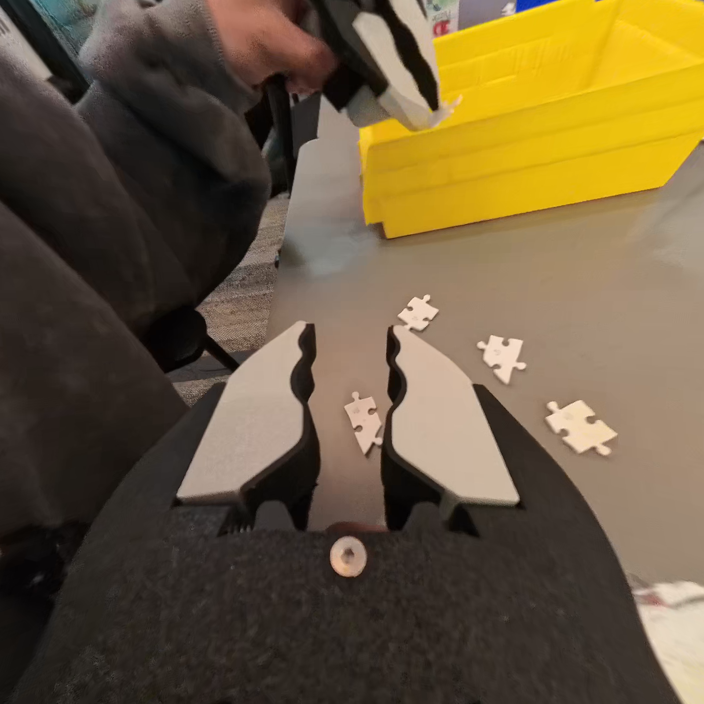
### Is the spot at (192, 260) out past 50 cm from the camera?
No.

